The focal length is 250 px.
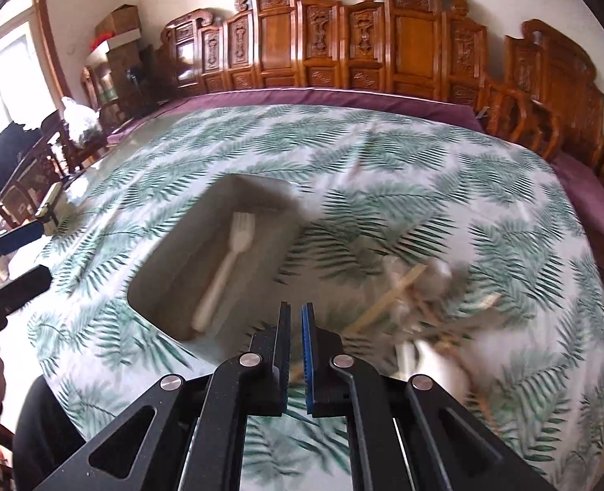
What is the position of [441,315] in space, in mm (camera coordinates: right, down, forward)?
(138, 69, 217)

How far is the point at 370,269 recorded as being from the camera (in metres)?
0.26

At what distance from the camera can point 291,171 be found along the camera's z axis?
1.299ft

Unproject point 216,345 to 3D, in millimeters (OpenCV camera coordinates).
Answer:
(-70, 82, 189)

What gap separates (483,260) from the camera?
25.0cm

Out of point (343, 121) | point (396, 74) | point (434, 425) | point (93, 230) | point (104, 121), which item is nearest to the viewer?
point (434, 425)

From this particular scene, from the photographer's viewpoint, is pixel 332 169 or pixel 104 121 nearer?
pixel 332 169

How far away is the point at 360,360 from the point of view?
7.9 centimetres

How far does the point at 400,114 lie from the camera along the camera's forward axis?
2.616 ft

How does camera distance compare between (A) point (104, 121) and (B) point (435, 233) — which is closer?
(B) point (435, 233)

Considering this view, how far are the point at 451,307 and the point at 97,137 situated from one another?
6.656 ft

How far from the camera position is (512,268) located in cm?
23.5

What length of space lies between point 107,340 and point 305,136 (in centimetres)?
48.3

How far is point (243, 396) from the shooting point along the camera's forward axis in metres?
0.07

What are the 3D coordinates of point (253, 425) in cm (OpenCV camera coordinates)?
(-3.9, 15.1, 17.1)

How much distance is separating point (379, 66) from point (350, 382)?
4.184 feet

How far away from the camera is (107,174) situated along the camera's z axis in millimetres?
528

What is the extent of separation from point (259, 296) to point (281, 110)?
53.1cm

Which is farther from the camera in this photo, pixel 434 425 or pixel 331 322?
pixel 331 322

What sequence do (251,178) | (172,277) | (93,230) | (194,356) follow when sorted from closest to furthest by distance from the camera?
(194,356)
(172,277)
(251,178)
(93,230)

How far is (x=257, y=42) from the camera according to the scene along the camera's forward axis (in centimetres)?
104.7

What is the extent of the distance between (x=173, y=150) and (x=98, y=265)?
34.4 cm
